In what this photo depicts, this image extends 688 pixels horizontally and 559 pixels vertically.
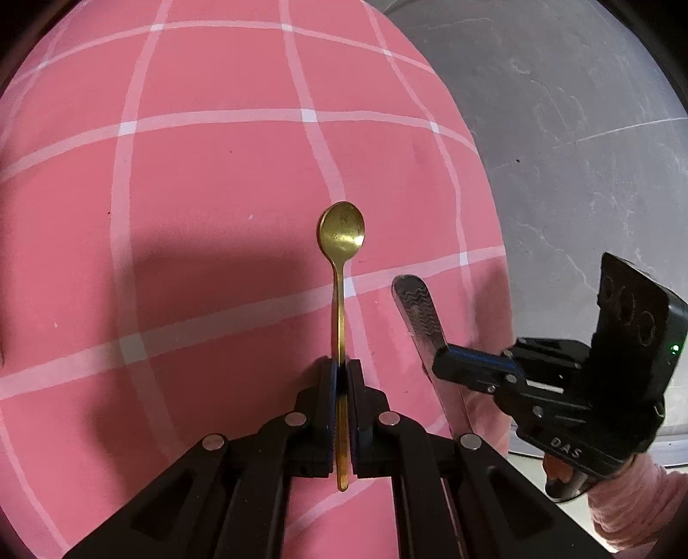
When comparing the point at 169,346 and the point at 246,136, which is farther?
the point at 246,136

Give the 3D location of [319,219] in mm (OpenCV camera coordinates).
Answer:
(-11, -41, 132)

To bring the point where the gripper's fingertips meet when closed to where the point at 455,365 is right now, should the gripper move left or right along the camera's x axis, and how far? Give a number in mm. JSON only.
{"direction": "right", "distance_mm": 70}

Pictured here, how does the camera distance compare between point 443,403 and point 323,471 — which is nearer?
point 323,471

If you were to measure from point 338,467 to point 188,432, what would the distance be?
7.6 cm

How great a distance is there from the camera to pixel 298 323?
12.3cm

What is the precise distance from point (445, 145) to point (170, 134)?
20.7cm

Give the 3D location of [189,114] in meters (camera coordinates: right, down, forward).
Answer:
(-0.082, -0.101, 0.100)

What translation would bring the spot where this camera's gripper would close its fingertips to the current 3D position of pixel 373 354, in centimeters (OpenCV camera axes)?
(1.9, -0.4, 1.6)

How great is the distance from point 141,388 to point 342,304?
104mm

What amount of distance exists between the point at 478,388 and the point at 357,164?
155 millimetres

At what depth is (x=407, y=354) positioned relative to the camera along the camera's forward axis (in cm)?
16.0

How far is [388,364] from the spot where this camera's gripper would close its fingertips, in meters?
0.036

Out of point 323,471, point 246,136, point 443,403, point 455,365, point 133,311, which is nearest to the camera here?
point 323,471

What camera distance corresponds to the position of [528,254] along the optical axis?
50.4 centimetres

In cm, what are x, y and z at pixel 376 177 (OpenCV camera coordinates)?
(2.2, -7.6, 15.3)

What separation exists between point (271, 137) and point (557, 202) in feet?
1.919

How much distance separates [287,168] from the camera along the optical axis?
0.126 metres

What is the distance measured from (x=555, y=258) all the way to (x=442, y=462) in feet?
2.014

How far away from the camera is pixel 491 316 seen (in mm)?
214

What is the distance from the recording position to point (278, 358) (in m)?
0.116

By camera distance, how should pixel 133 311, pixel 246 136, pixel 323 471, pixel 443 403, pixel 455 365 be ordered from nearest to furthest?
pixel 323 471
pixel 133 311
pixel 246 136
pixel 455 365
pixel 443 403

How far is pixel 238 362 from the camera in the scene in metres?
0.106

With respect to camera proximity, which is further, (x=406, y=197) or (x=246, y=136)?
(x=406, y=197)

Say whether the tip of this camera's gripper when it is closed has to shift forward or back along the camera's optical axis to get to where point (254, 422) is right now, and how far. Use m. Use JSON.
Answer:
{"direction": "back", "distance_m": 0.024}

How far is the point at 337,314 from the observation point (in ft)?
0.437

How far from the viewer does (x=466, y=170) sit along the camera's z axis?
205mm
